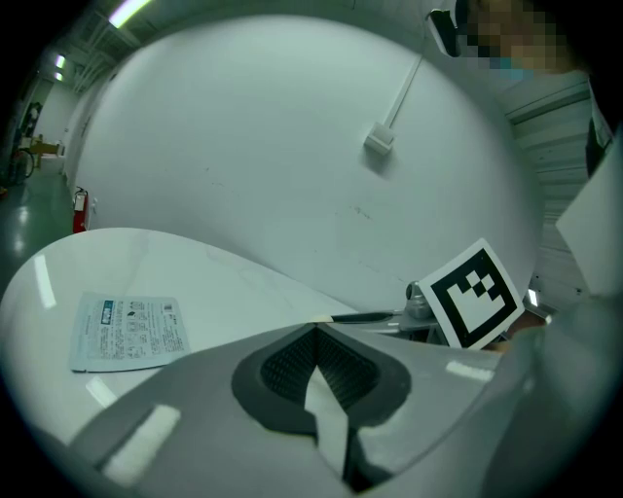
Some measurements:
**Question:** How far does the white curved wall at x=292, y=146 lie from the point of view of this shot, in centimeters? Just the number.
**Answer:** 41.9

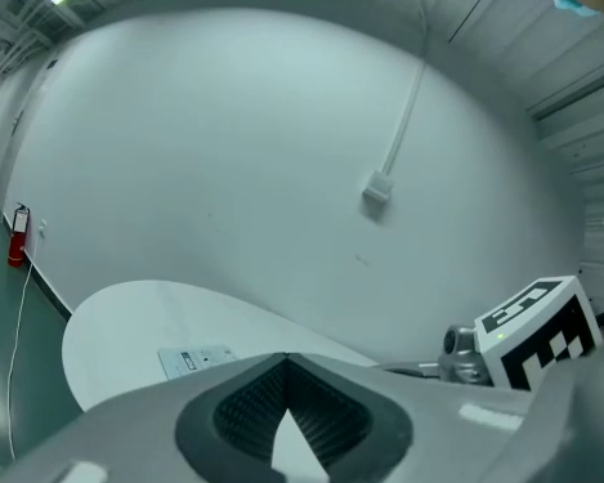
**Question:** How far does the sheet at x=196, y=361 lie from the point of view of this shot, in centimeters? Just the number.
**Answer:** 25.2

